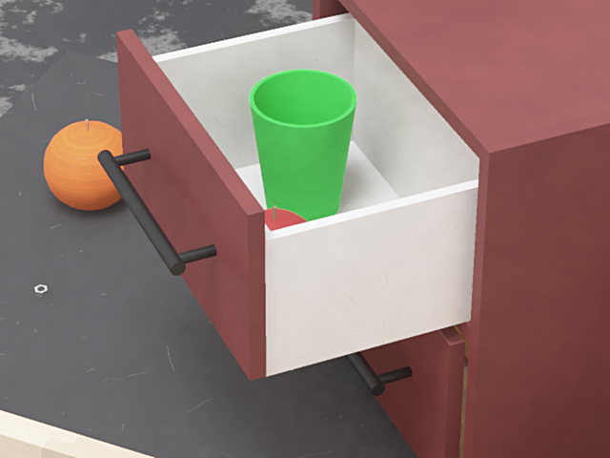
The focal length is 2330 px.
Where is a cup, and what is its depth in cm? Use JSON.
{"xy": [303, 139], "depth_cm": 163.7}
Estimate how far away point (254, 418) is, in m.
1.778
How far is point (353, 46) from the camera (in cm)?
173.4
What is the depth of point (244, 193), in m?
1.490
